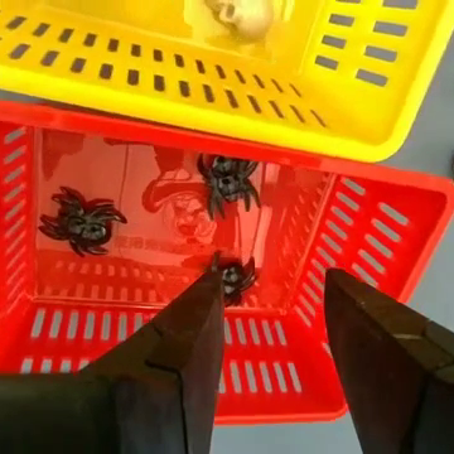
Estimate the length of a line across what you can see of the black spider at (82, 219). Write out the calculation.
True span: about 2.2 cm
Edge pixels: (68, 243), (96, 199)
Apparent span = sqrt((96 - 68)^2 + (243 - 199)^2) = 52 px
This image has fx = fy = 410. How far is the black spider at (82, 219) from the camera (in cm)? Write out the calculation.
Depth = focal length * true span / apparent span = 410 * 2.2 / 52 = 17.3 cm
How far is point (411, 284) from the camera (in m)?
0.15
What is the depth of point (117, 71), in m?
0.11
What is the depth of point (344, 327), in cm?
8.9
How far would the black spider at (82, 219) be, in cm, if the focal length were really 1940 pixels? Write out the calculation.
Depth = focal length * true span / apparent span = 1940 * 2.2 / 52 = 82.1 cm
